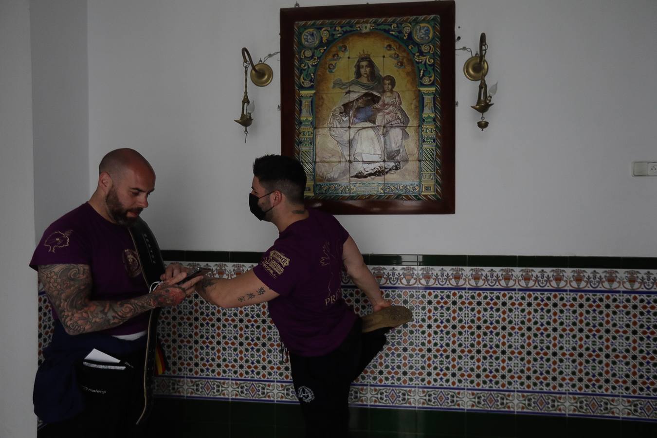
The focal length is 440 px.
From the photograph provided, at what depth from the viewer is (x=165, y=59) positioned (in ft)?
9.11

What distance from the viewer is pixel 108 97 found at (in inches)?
111

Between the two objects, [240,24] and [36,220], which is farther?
[240,24]

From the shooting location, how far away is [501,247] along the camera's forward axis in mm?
2572

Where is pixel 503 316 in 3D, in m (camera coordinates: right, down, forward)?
(1.03, 0.57, 2.57)

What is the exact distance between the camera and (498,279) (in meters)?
2.57

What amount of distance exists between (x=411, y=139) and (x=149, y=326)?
174cm

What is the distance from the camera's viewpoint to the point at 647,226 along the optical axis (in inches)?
98.0

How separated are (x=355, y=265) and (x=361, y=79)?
3.74 ft

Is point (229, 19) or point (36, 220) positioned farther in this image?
point (229, 19)

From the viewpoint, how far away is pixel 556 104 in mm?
2520

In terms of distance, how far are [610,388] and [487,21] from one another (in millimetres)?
2239

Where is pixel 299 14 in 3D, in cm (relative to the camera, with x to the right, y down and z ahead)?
(-18, -124, 265)

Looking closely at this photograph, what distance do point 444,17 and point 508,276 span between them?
1.56 metres

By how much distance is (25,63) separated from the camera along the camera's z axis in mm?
2260

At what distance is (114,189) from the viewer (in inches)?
74.6

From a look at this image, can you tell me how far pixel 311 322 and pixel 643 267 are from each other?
76.2 inches

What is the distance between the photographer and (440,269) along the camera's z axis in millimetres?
2605

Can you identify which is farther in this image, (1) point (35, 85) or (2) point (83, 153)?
(2) point (83, 153)

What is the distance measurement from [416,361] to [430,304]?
358mm

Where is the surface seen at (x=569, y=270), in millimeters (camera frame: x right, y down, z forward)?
(1393, 299, 2527)
